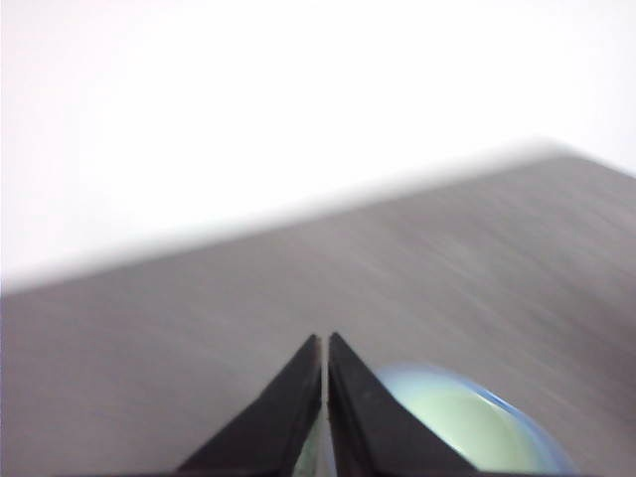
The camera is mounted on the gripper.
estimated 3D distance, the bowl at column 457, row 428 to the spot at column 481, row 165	567 mm
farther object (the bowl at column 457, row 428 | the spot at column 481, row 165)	the spot at column 481, row 165
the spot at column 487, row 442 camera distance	461 mm
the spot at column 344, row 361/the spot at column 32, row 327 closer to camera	the spot at column 344, row 361
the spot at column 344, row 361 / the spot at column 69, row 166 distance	638 mm
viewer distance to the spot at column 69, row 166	619 mm
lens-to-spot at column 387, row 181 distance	848 mm
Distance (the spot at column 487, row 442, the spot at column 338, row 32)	596 mm
